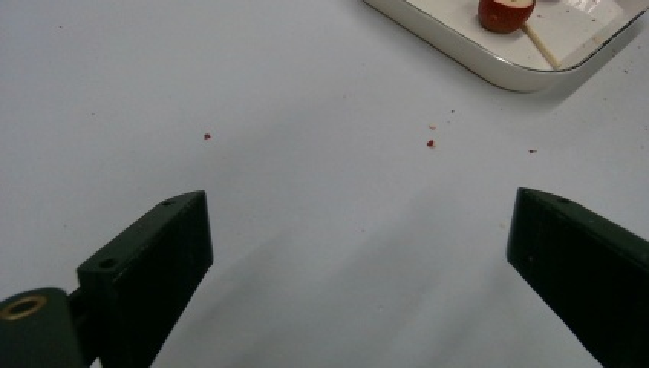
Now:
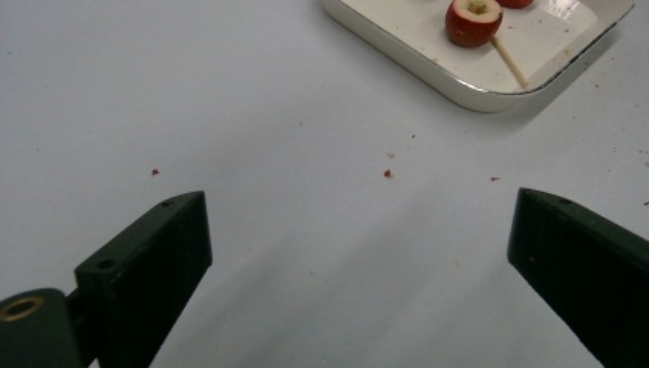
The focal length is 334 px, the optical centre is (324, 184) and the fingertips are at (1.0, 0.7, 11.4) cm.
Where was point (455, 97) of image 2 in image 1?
[490, 77]
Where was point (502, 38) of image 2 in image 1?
[532, 25]
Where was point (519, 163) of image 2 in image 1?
[555, 138]
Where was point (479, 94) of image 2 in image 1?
[515, 70]
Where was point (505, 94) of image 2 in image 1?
[540, 71]
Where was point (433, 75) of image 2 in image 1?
[470, 54]
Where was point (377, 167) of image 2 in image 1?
[417, 140]
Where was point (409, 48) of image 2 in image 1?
[445, 27]
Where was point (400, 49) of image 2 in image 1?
[438, 30]
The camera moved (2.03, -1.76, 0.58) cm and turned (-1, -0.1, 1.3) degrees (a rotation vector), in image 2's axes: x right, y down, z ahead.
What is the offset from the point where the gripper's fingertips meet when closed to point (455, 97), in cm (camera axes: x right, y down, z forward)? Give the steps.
Same point in image 1: (490, 77)
Lens distortion: small
Without the rotation = (490, 77) rotated by (1, 0.1, -1.3) degrees = (489, 67)
Shift in x = 489 - 455 = 34 px
Pixels from centre = 489 - 324 = 165 px
Depth = (focal length * move right - pixels from centre * move ahead) / shift = (334 * 2.03 - 165 * 0.58) / 34 = (678.02 - 95.7) / 34 = 582.32 / 34 = 17.1 cm
Right of the camera = (x - centre x) * depth / focal length = (455 - 324) * 17.1 / 334 = 6.7 cm
Down from the camera = (y - centre y) * depth / focal length = (97 - 184) * 17.1 / 334 = -4.5 cm
From the fingertips = (right, down, depth) - fingertips = (6.7, -4.5, 17.1) - (1.0, 0.7, 11.4) = (5.7, -5.2, 5.7) cm
Is that point where the fingertips would close? no
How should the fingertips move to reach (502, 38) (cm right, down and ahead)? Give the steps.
Same point in image 1: (532, 25)
Lens distortion: small
Without the rotation = (532, 25) rotated by (1, 0.1, -1.3) degrees = (531, 13)
Shift in x = 531 - 502 = 29 px
Pixels from centre = 531 - 324 = 207 px
Depth = (focal length * move right - pixels from centre * move ahead) / shift = (334 * 2.03 - 207 * 0.58) / 29 = (678.02 - 120.06) / 29 = 557.96 / 29 = 19.2 cm
Right of the camera = (x - centre x) * depth / focal length = (502 - 324) * 19.2 / 334 = 10.2 cm
Down from the camera = (y - centre y) * depth / focal length = (38 - 184) * 19.2 / 334 = -8.4 cm
From the fingertips = (right, down, depth) - fingertips = (10.2, -8.4, 19.2) - (1.0, 0.7, 11.4) = (9.2, -9.1, 7.8) cm
Is that point where the fingertips would close? no
